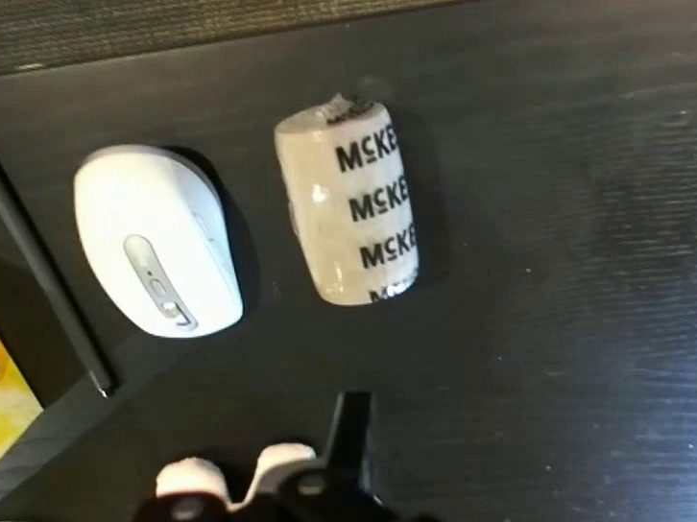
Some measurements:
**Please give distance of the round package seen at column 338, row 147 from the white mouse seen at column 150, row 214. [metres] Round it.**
0.09 metres

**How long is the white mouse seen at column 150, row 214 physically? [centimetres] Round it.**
9 centimetres

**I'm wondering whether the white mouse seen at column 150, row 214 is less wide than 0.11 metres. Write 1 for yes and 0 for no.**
1

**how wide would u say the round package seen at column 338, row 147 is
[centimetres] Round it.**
5 centimetres

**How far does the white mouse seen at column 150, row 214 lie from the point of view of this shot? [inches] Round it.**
12 inches

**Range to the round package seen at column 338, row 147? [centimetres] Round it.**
28 centimetres

